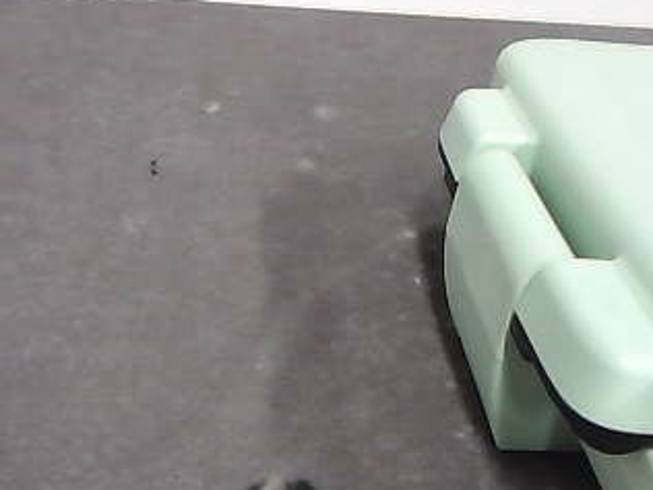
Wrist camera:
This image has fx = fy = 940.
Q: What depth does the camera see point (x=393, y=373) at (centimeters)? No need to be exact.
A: 34 cm
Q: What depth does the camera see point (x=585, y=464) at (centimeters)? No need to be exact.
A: 31 cm
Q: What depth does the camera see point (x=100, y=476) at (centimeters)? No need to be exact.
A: 28 cm
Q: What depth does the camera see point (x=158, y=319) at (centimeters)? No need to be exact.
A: 35 cm
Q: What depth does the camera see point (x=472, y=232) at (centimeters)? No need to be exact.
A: 32 cm
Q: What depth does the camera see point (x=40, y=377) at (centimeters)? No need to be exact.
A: 31 cm
